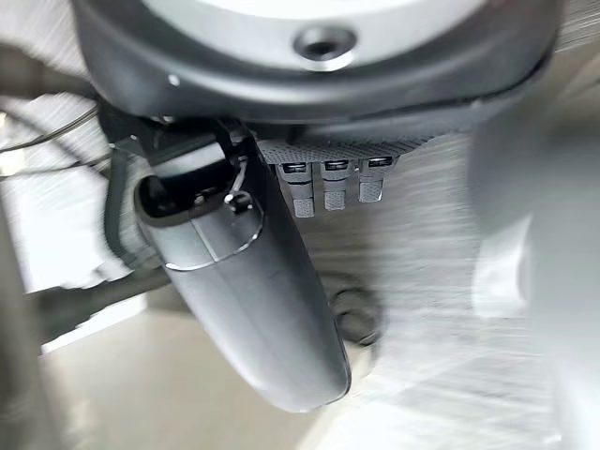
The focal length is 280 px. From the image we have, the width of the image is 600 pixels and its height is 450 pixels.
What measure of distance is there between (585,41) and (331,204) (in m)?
0.477

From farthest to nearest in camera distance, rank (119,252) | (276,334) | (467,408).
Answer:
(467,408) > (119,252) > (276,334)

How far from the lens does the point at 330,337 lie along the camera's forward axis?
82mm

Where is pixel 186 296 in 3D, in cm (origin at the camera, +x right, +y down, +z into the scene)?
(-2.6, 1.5, 6.6)

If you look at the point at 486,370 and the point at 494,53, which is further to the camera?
the point at 486,370

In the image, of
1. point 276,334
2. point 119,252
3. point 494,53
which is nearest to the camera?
point 494,53

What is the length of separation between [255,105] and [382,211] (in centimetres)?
55.1

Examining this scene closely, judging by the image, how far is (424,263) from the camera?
551mm

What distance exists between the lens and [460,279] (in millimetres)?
522

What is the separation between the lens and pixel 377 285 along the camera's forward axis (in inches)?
24.10

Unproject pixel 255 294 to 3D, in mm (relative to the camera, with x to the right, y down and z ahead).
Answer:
(-10, 14, 64)

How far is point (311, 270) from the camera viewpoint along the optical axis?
76 mm

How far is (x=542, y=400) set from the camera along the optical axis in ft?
1.609

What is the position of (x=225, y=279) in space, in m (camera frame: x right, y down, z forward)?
(-0.016, 0.010, 0.061)

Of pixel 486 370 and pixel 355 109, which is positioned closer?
pixel 355 109

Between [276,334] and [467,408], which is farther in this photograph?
[467,408]

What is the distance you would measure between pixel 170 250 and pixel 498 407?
704 millimetres

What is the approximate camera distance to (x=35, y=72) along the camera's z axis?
351mm

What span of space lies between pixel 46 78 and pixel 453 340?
30.46 inches

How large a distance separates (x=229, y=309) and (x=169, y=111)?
0.043 m

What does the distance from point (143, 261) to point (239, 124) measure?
18.76 inches

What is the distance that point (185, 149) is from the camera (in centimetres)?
5.5

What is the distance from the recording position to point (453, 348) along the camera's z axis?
55.6cm
